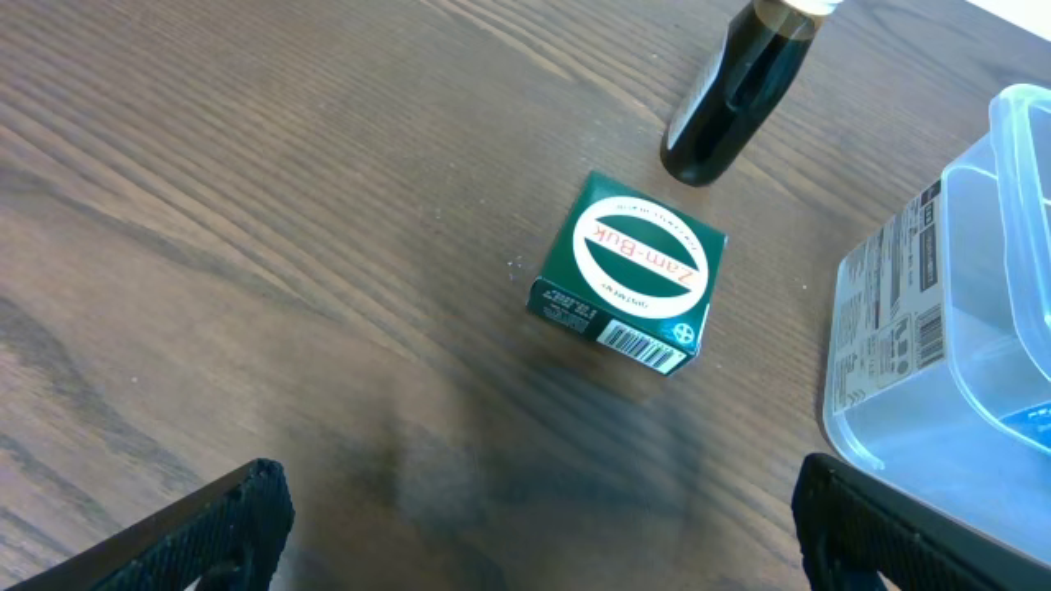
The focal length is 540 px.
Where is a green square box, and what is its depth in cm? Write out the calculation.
Position in the image: (626, 281)
Endpoints: (557, 238), (706, 311)
Size in the image = sqrt((706 - 557)^2 + (311 - 238)^2) = 166 px
Actual size ≈ 6.3 cm
Depth = focal length * actual size / size in the image = 540 * 6.3 / 166 = 20.5 cm
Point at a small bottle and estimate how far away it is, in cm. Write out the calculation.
Position in the image: (739, 89)
Endpoints: (711, 60), (777, 100)
Size in the image = sqrt((777 - 711)^2 + (100 - 60)^2) = 77 px
Actual size ≈ 3.3 cm
Depth = focal length * actual size / size in the image = 540 * 3.3 / 77 = 23.1 cm
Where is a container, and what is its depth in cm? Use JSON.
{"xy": [936, 417], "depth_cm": 16.5}
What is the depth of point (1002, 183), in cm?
15.8
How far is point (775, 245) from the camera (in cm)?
26.3
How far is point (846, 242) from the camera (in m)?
0.276
